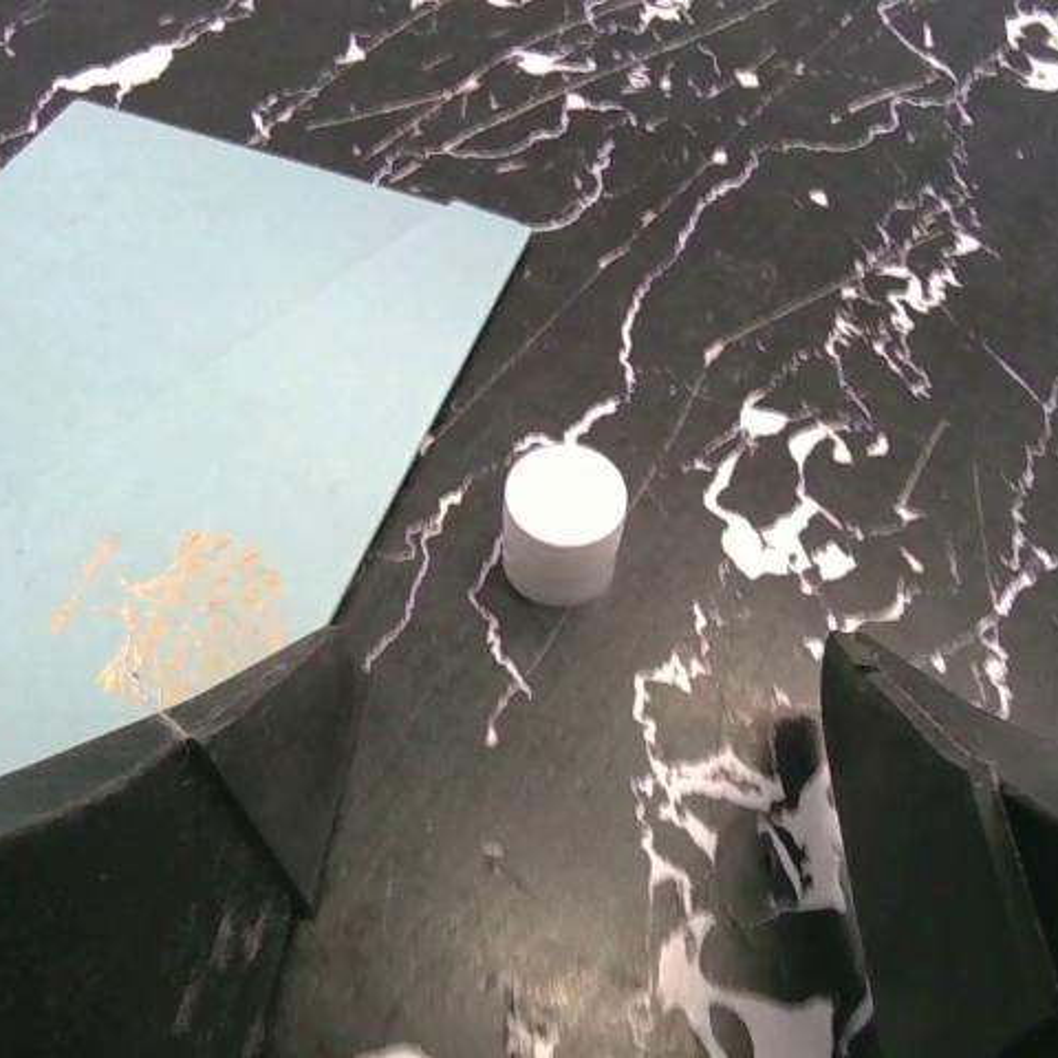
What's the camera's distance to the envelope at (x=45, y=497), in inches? Somewhere near 6.4in.
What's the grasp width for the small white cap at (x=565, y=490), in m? About 0.019m, judging by the image.
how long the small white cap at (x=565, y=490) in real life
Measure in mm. 27mm or so.
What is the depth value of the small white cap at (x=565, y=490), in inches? I'd say 6.1in.
